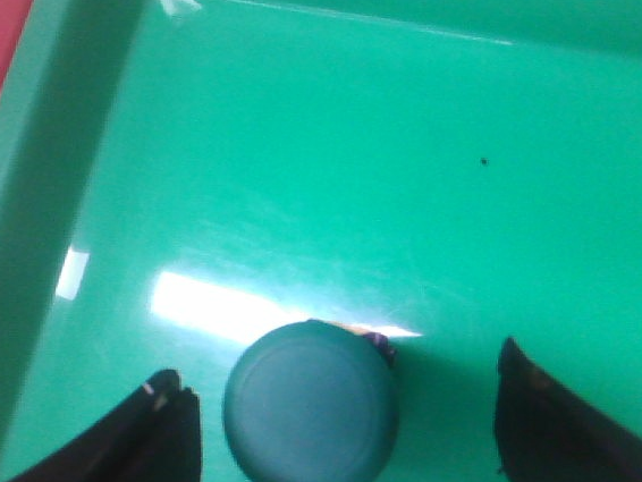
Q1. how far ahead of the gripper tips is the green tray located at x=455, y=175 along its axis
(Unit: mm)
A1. 102

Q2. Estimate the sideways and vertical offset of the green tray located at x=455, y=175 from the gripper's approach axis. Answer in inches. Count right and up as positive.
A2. (+1.6, +1.0)

